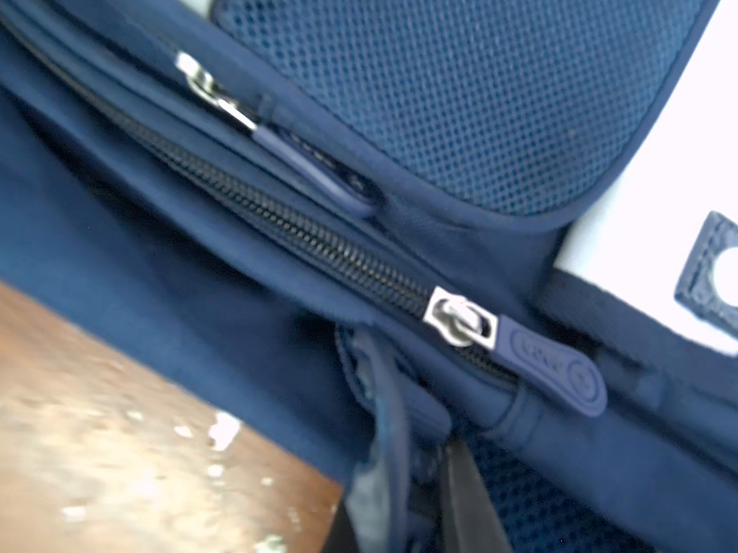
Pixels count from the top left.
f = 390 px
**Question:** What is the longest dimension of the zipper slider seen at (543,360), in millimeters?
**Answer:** 51 millimeters.

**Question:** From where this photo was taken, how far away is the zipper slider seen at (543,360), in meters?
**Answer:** 0.098 meters.

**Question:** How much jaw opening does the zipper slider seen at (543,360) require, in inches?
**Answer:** 0.4 inches.

